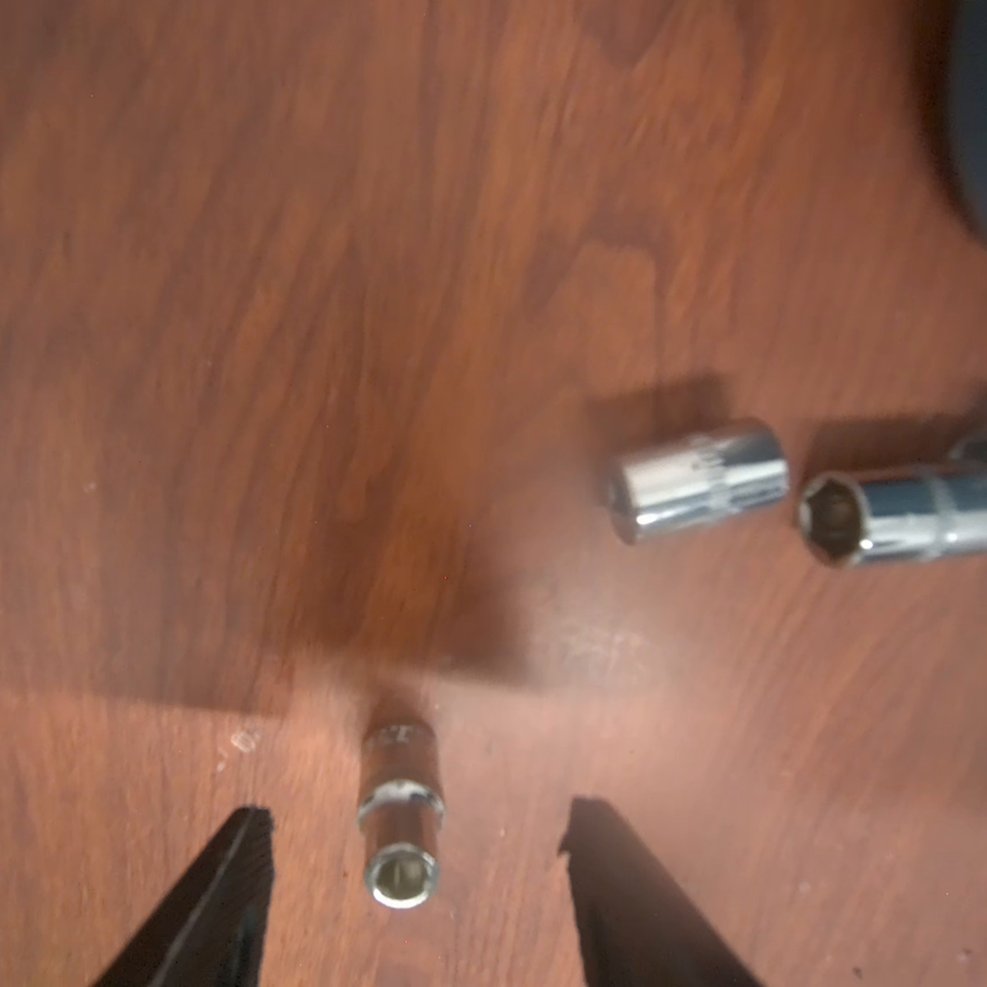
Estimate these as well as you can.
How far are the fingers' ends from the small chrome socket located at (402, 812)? Distance is 8 mm.
